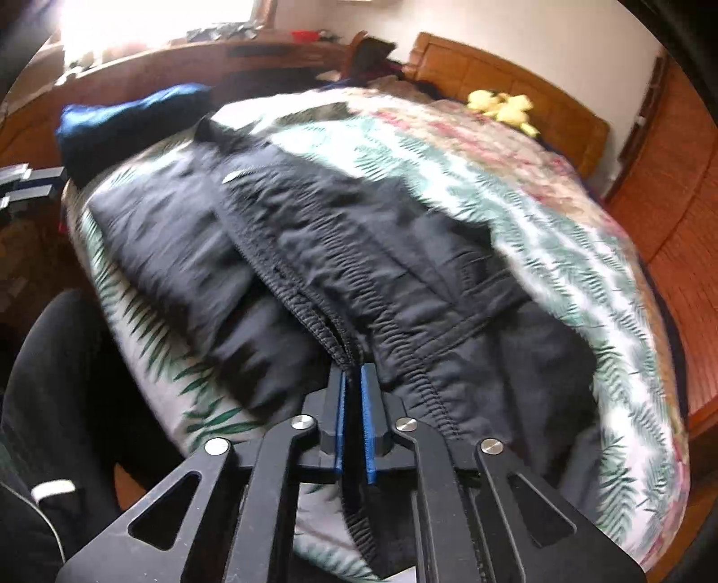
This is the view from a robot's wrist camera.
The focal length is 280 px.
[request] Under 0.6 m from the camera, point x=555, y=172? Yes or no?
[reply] No.
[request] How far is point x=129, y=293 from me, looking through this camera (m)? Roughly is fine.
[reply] Around 0.18 m.
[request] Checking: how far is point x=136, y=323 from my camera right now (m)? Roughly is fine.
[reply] Around 0.17 m.
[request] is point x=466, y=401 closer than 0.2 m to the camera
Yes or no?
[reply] Yes.
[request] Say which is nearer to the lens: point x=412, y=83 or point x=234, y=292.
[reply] Point x=234, y=292.
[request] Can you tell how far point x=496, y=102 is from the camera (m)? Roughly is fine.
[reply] Around 1.17 m.
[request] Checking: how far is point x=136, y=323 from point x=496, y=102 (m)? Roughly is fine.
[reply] Around 1.85 m.
